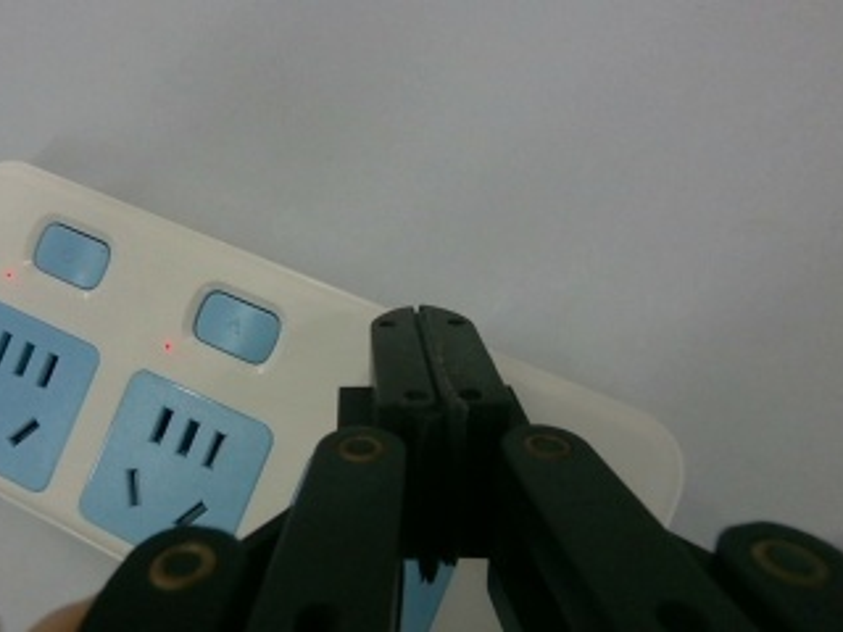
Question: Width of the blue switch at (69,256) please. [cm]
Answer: approximately 1.2 cm

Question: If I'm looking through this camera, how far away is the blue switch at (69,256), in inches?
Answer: approximately 5.1 in

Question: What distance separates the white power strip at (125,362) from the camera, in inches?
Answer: approximately 4.9 in

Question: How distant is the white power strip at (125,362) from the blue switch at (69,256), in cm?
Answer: approximately 2.8 cm

